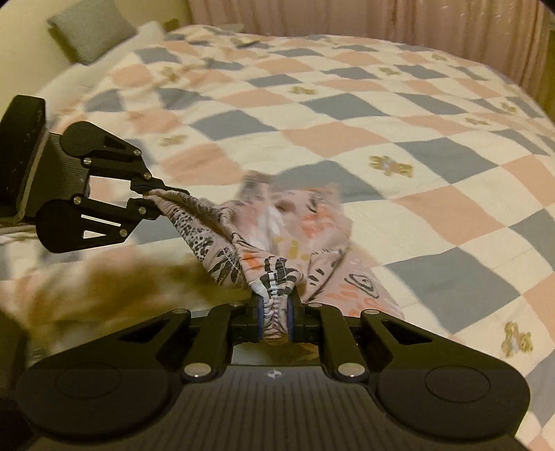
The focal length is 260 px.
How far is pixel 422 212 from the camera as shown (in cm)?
36.4

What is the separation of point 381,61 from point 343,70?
0.194 meters

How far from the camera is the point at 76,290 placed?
344 mm

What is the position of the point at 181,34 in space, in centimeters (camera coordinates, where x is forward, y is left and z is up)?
(94.7, 47.1, 99.8)

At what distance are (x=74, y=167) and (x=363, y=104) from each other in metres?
0.610

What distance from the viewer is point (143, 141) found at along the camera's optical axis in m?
0.559

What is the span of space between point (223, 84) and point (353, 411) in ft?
2.792

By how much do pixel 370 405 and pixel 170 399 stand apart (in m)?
0.043

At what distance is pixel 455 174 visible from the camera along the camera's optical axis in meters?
0.391

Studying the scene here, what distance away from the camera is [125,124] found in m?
0.573

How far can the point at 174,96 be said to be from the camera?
680 millimetres

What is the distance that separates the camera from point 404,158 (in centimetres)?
42.5

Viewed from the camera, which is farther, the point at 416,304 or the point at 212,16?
the point at 212,16

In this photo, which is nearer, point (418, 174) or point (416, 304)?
point (416, 304)

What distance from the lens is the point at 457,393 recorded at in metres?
0.038

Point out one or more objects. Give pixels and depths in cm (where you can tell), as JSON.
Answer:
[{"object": "small pink patterned garment", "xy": [305, 235]}, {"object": "checked quilt", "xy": [382, 114], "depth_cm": 52.4}]

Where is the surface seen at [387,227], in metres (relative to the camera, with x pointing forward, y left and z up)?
(0.349, -0.163, 0.007)

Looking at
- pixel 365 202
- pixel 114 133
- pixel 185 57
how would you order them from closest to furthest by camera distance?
pixel 365 202 < pixel 114 133 < pixel 185 57
